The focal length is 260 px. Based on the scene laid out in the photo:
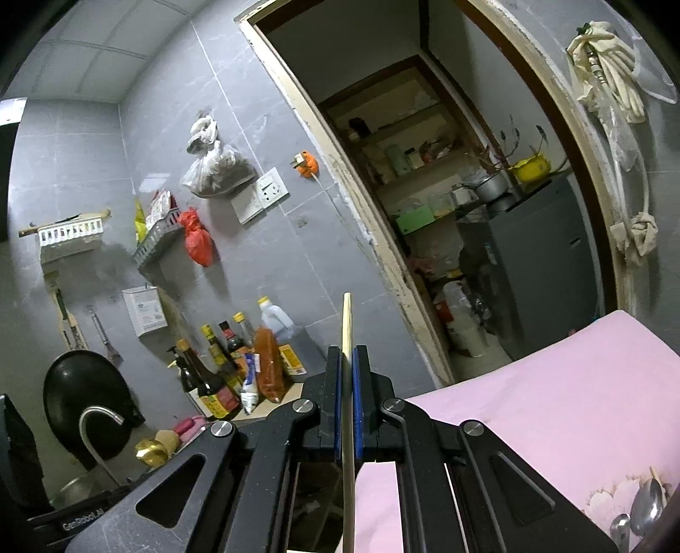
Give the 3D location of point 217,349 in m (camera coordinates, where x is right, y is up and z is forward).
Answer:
(-0.380, -0.191, 0.722)

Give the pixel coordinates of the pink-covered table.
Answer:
(552, 425)

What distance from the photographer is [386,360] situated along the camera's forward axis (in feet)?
2.28

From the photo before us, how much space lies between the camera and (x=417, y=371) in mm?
684

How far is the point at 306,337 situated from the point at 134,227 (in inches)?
31.78

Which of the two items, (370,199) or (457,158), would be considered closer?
(370,199)

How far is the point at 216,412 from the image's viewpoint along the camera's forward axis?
623mm

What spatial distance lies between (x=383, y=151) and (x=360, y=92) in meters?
0.53

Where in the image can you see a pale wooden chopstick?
(347, 323)

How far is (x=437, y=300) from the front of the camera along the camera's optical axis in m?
1.51

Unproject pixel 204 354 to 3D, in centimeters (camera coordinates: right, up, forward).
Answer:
(-47.6, -23.1, 79.4)

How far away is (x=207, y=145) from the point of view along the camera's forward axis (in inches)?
22.66

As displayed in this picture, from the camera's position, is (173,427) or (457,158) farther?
(457,158)

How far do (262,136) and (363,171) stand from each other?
4.103 ft

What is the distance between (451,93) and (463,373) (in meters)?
1.88

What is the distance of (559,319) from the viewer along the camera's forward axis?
0.84 metres

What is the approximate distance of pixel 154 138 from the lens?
698 mm

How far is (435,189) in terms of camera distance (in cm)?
172.2
